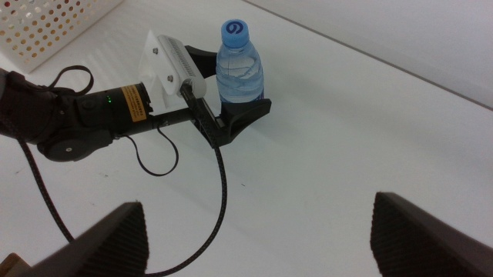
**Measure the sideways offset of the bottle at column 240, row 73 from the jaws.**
left by 1.3 cm

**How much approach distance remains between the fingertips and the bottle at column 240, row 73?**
34.9 cm

